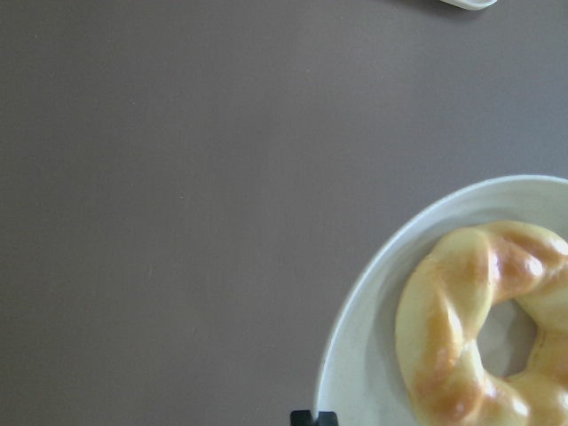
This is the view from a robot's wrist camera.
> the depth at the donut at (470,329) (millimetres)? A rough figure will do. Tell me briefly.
Approximately 160 mm.
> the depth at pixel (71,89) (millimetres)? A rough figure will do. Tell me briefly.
Approximately 289 mm.
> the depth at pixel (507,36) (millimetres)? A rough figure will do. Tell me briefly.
Approximately 370 mm.
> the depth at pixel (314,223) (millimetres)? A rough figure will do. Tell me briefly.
Approximately 318 mm.
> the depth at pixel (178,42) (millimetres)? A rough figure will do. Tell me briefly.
Approximately 307 mm.
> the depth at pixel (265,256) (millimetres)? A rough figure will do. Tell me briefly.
Approximately 307 mm.
